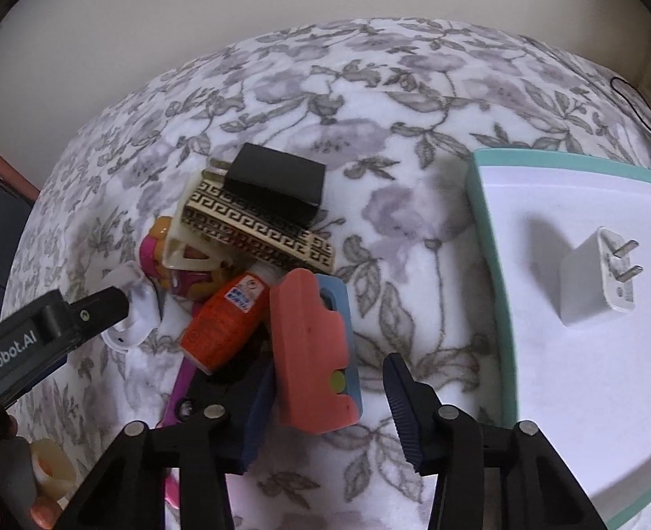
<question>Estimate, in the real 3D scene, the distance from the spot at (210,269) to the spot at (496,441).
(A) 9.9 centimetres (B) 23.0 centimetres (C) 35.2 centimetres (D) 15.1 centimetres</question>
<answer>(D)</answer>
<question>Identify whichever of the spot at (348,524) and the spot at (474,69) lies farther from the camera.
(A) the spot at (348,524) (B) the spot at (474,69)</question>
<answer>(B)</answer>
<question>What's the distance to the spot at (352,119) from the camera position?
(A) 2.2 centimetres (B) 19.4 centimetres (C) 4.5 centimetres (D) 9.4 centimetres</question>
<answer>(B)</answer>
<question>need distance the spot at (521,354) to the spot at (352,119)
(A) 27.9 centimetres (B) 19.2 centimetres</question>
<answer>(B)</answer>
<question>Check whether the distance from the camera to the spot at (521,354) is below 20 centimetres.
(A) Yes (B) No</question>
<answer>(A)</answer>
